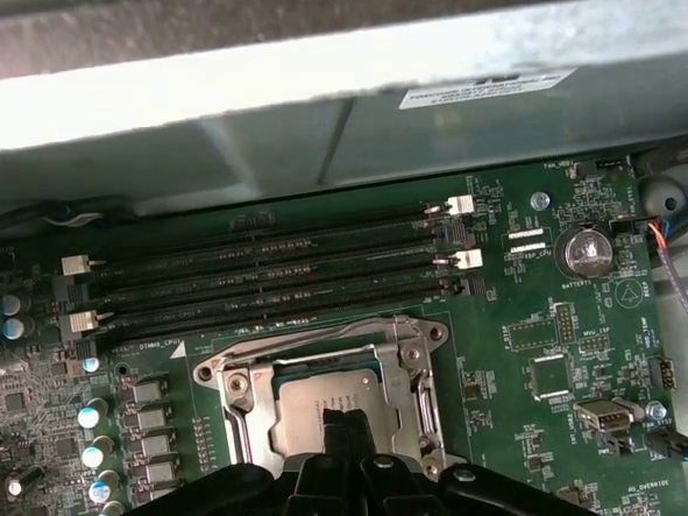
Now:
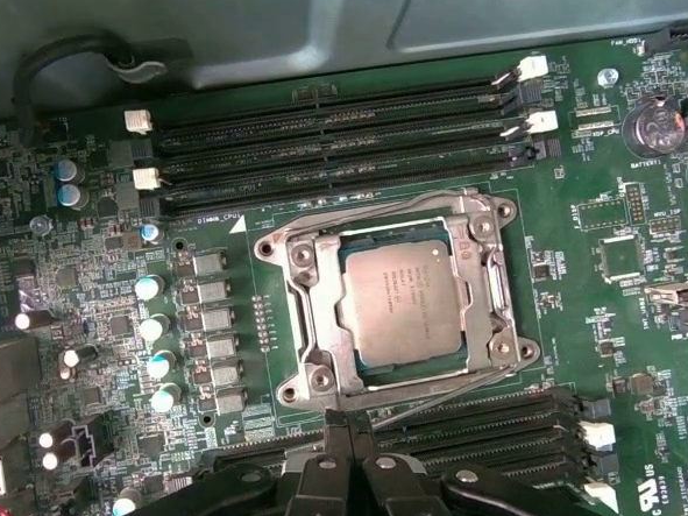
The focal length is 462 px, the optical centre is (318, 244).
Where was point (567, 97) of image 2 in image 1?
[500, 220]
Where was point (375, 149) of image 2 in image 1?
[310, 280]
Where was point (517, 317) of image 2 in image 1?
[447, 437]
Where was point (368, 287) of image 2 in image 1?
[300, 413]
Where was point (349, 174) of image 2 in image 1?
[285, 301]
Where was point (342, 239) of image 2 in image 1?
[276, 367]
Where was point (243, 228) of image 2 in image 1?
[183, 354]
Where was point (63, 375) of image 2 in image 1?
[10, 497]
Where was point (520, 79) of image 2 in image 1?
[450, 213]
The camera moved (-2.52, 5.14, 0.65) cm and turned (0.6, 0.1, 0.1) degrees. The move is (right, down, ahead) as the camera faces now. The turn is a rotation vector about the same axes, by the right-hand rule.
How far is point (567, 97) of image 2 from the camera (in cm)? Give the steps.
Match in image 1: (500, 220)
Lens distortion: small
Without the rotation = (500, 220) rotated by (-0.6, -0.1, -0.1) degrees = (499, 225)
Disparity in y = 225 - 97 = 128 px
Pixels from centre = 225 - 244 = -19 px
Depth = (focal length × move down - pixels from centre × move ahead) / disparity = (462 × 5.14 - (-19) × 0.65) / 128 = (2374.68 - (-12.35)) / 128 = 2387.03 / 128 = 18.6 cm
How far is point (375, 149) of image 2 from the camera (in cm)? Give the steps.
Match in image 1: (310, 280)
Lens distortion: small
Without the rotation = (310, 280) rotated by (-0.6, -0.1, -0.1) degrees = (309, 285)
Disparity in y = 285 - 149 = 136 px
Pixels from centre = 285 - 244 = 41 px
Depth = (focal length × move down - pixels from centre × move ahead) / disparity = (462 × 5.14 - 41 × 0.65) / 136 = (2374.68 - 26.65) / 136 = 2348.03 / 136 = 17.3 cm
